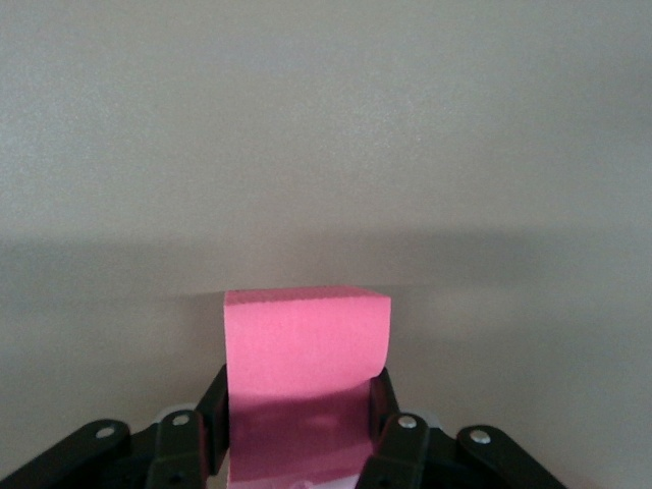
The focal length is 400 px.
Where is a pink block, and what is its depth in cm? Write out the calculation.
Position in the image: (307, 348)
Opposite edges: (229, 389), (368, 385)
Apparent span = sqrt((368 - 229)**2 + (389 - 385)**2) = 139 px
Real span ~ 4.9 cm
Distance = focal length * real span / apparent span = 400 * 4.9 / 139 = 14.1 cm
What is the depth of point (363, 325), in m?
0.140
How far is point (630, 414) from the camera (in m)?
0.240
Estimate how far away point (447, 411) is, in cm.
21.7
